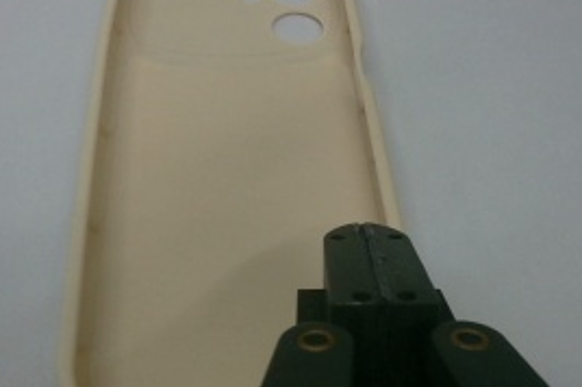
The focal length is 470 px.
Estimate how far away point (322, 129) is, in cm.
14.7
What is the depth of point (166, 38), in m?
0.16
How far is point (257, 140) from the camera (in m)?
0.14
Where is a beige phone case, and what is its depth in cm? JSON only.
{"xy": [235, 161], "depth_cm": 14.0}
